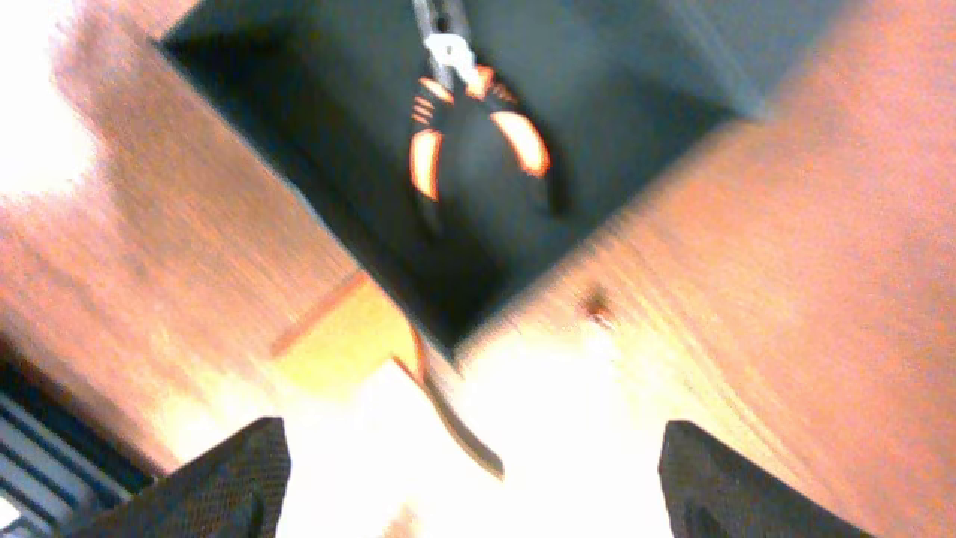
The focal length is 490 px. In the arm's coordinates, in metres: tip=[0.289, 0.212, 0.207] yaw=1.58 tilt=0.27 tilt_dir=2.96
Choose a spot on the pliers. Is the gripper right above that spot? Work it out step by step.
Pliers: at (529, 151)
Going straight down, the gripper lands at: (457, 268)
Offset right in the picture: about 0.043 m
Offset up in the picture: about 0.072 m
Picture right, in the arm's axes = (cos(yaw), sin(yaw)) = (cos(1.58), sin(1.58)) = (-0.009, 1.000)
Picture up, in the arm's axes = (-sin(yaw), cos(yaw)) = (-1.000, -0.009)
Move = offset right * picture right + offset up * picture up = 0.043 * (-0.009, 1.000) + 0.072 * (-1.000, -0.009) = (-0.072, 0.042) m
Goal = tip + move = (0.289, 0.212) + (-0.072, 0.042) = (0.217, 0.254) m
Length of the move = sqrt((-0.072)^2 + 0.042^2) = 0.083 m
Lined up (within 0.02 m)? 0.083 >= 0.02, so no
